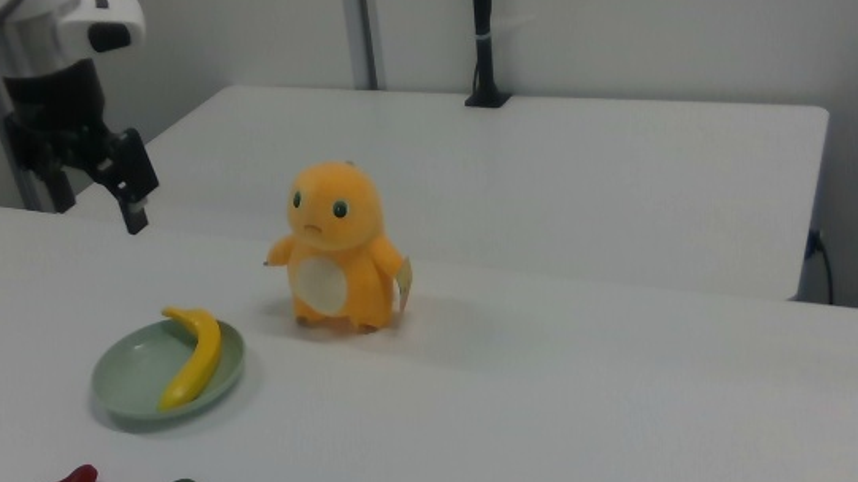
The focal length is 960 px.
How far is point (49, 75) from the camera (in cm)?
78.3
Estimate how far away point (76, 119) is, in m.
0.807
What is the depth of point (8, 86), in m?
0.792
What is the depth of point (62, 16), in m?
0.754
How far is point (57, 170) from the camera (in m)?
0.908
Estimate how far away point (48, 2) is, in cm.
74.1
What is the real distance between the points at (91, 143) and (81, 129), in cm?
1.4
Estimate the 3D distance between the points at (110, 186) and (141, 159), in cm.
4.1
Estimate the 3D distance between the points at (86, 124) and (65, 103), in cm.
2.7
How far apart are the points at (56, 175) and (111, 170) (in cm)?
8.9
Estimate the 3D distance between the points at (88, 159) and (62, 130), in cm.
3.9
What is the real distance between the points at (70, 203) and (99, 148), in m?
0.123
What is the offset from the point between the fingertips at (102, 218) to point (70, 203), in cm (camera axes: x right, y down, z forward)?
-3.6, -1.6, 2.0
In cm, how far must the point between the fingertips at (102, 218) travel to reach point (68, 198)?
4.5
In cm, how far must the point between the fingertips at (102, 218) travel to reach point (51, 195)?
5.2
